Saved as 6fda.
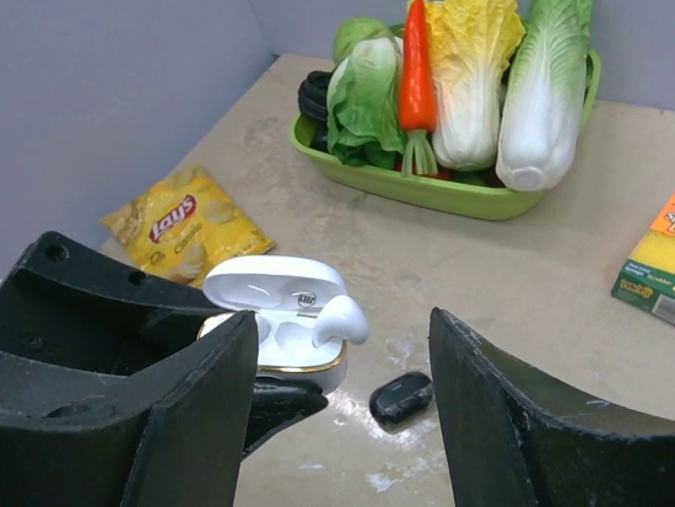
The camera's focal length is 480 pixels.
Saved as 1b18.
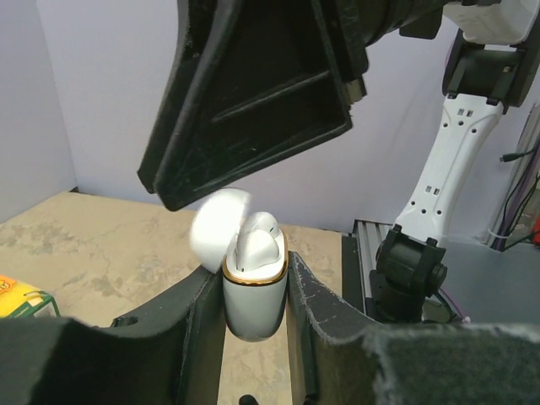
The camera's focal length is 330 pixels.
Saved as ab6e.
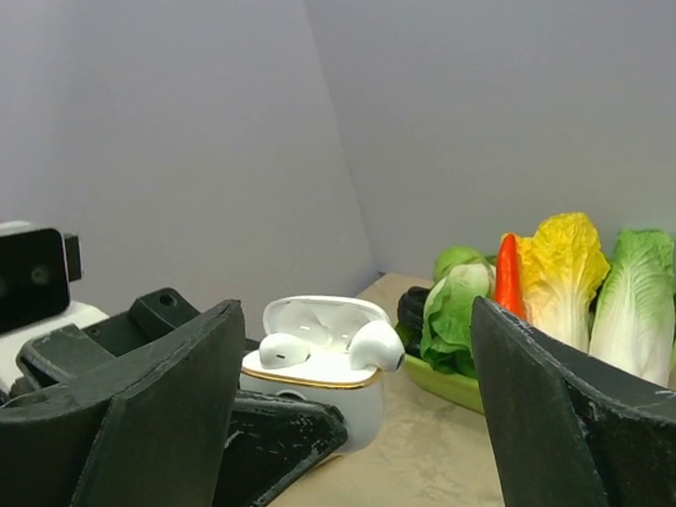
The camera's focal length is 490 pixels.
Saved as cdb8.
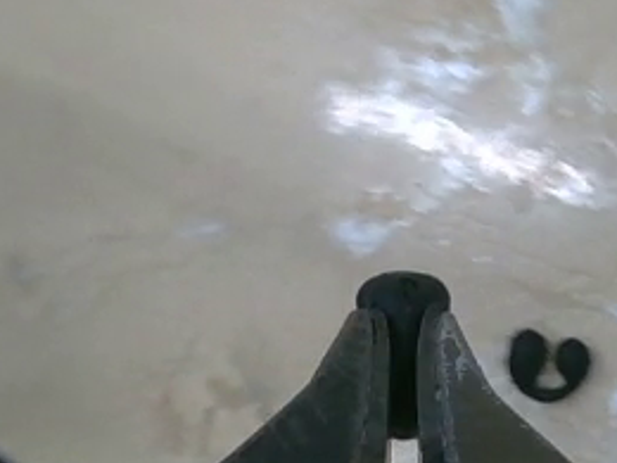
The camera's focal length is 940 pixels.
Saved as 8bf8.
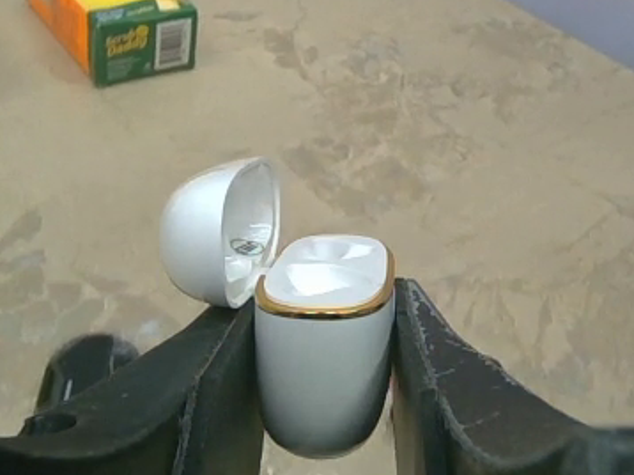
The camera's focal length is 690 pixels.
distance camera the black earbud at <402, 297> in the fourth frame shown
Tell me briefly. Looks like 5.6 inches.
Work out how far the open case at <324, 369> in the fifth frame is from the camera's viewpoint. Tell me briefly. 4.3 inches or so.
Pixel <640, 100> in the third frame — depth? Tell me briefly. About 22.2 inches.
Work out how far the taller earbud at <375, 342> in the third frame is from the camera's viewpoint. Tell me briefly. It's 6.2 inches away.
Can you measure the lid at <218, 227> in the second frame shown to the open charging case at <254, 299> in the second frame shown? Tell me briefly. Around 1.1 inches, point to point.
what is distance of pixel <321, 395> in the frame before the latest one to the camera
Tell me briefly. The depth is 4.2 inches.
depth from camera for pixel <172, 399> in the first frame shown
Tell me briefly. 3.1 inches.
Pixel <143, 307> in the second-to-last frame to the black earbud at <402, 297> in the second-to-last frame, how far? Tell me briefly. 9.9 inches or so.
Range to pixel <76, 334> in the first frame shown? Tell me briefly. I'd say 7.6 inches.
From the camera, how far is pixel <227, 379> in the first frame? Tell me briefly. Roughly 4.3 inches.
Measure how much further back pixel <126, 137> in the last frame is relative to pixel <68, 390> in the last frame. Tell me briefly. by 5.8 inches
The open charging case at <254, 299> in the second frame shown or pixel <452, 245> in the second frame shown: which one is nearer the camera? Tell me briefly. the open charging case at <254, 299> in the second frame shown
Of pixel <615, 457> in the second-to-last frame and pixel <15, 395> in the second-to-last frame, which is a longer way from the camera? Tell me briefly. Pixel <15, 395> in the second-to-last frame is the farther one.
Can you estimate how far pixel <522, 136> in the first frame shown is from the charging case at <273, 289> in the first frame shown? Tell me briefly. Roughly 14.1 inches.
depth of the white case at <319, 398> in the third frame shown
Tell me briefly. Estimated at 6.2 inches.
